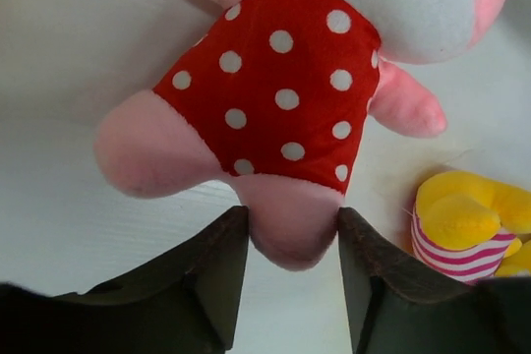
more distant of the pink-striped shirt at column 474, row 264 / the red dotted shirt at column 277, row 85 ... the pink-striped shirt
width of the red dotted shirt at column 277, row 85 ... 7.3 cm
